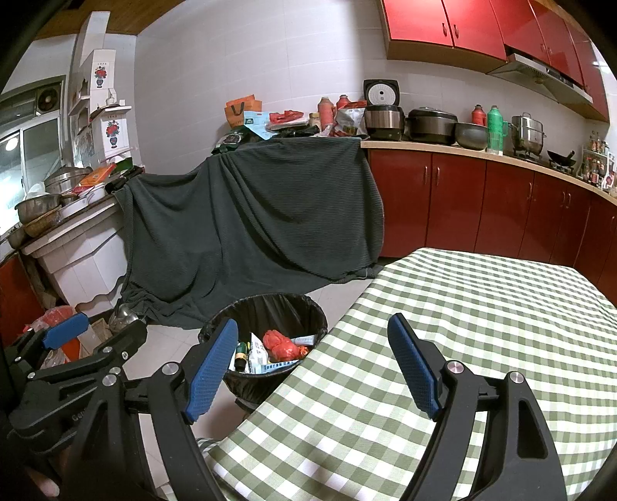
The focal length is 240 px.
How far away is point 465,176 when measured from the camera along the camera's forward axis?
103.9cm

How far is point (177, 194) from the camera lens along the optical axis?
1334mm

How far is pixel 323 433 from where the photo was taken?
0.570 ft

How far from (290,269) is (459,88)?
6.099ft

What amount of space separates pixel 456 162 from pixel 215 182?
4.760 feet

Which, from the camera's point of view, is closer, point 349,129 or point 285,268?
point 349,129

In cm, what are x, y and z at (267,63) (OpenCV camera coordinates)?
(-37.2, -160.7, 141.6)

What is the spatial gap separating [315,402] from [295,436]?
0.04 meters

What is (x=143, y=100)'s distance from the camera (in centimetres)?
175.3

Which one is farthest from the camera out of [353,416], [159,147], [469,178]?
[159,147]

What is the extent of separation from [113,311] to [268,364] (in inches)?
49.61

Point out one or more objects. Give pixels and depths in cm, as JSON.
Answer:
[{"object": "checked tablecloth", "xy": [463, 328], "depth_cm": 25.9}]

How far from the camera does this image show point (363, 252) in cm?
138.5

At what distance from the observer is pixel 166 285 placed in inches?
48.20

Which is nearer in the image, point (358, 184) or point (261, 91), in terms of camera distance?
point (358, 184)

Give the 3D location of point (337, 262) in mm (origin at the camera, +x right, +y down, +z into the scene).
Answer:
(150, 16, 1408)

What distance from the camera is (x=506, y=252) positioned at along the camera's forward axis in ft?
3.70

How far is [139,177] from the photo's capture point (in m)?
1.12
